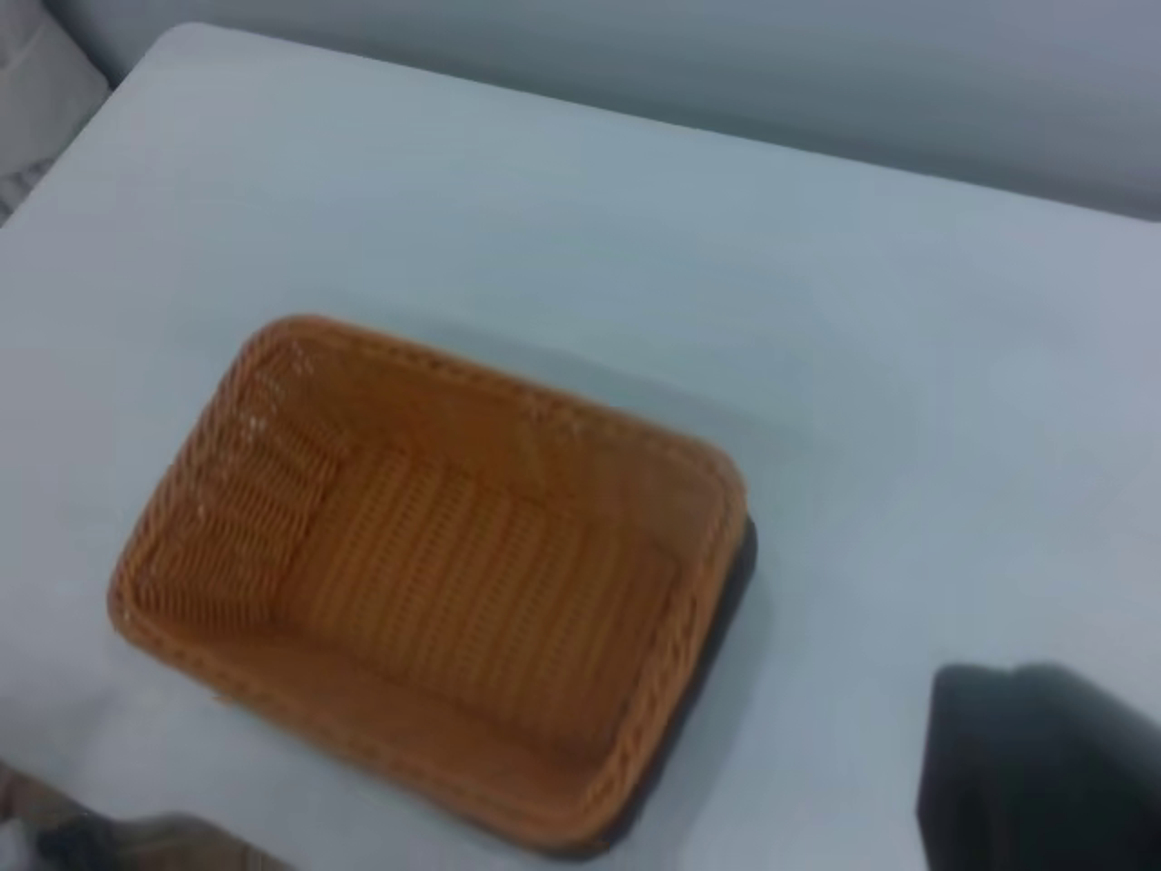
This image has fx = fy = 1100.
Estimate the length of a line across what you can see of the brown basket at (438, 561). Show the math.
Actual size: about 20.1 cm
Edge pixels: (339, 756), (522, 379)
Size in pixels = sqrt((522 - 339)^2 + (756 - 379)^2) = 419 px
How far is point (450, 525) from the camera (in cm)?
63.8
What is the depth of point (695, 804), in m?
0.58
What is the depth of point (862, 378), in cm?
69.2
